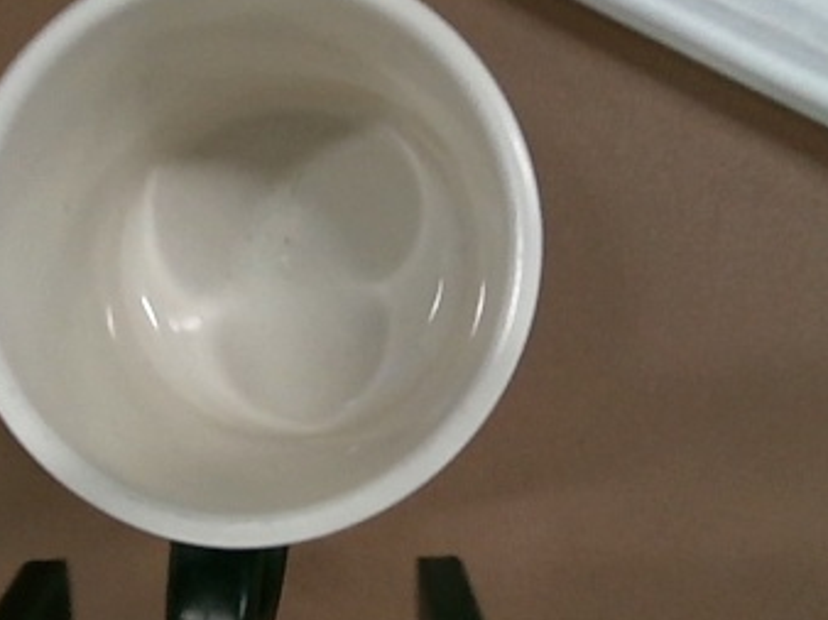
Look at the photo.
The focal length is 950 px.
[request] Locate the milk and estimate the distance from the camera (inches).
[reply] The camera can't see the milk from here.
